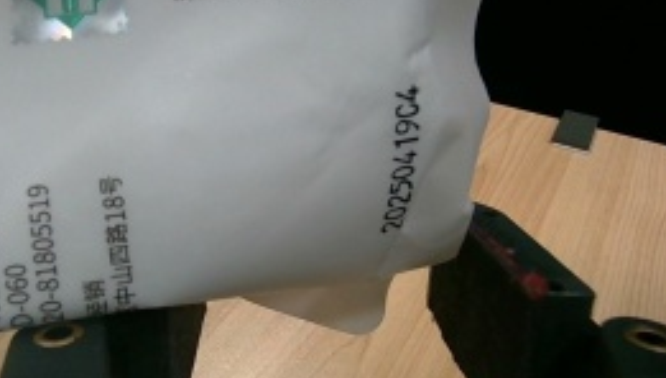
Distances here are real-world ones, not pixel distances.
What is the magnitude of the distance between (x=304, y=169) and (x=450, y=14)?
0.081 feet

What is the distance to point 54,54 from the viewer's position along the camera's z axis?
0.174 ft

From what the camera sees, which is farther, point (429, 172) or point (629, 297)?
point (629, 297)

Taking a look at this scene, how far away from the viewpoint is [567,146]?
34.1cm

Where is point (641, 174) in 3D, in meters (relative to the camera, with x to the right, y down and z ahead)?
(0.167, -0.007, 0.323)

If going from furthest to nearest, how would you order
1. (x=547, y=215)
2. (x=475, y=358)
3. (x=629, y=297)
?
(x=547, y=215)
(x=629, y=297)
(x=475, y=358)

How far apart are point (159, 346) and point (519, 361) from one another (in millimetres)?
45

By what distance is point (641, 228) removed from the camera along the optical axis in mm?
282

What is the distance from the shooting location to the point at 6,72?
5.2 cm

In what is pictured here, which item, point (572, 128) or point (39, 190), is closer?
point (39, 190)

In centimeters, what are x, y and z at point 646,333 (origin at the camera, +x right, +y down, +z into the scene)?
(3.7, 1.7, 7.0)

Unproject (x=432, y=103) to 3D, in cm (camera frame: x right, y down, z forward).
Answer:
(1.1, -1.0, 6.4)

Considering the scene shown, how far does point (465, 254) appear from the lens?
0.279ft

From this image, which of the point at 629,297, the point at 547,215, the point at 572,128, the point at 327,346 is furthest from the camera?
the point at 572,128

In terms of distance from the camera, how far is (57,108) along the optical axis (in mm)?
53

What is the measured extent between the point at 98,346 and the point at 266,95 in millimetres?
31

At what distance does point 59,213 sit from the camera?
5.2 centimetres

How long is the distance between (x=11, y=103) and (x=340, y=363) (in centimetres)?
16.4

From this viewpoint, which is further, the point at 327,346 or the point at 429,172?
the point at 327,346

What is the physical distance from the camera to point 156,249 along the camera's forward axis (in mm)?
55

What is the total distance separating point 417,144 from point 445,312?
0.123ft

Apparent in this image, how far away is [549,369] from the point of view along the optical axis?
7.3 cm
